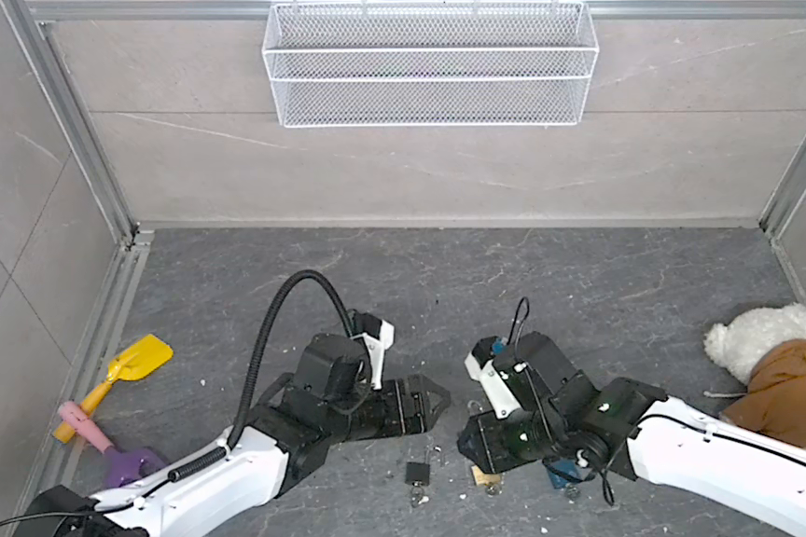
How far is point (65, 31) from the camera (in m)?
0.981
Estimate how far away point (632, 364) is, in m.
1.050
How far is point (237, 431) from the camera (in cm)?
60.5
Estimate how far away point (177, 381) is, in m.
1.028
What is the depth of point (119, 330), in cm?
109.6
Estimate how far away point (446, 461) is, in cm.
94.6
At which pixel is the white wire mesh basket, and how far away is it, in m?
(322, 75), 0.956 m
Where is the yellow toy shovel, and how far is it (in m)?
(151, 351), 1.056 m
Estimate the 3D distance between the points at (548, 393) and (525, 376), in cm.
2.8
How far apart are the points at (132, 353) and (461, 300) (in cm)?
52.3
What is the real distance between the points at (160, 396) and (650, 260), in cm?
83.6
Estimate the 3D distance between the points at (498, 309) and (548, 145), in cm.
28.9
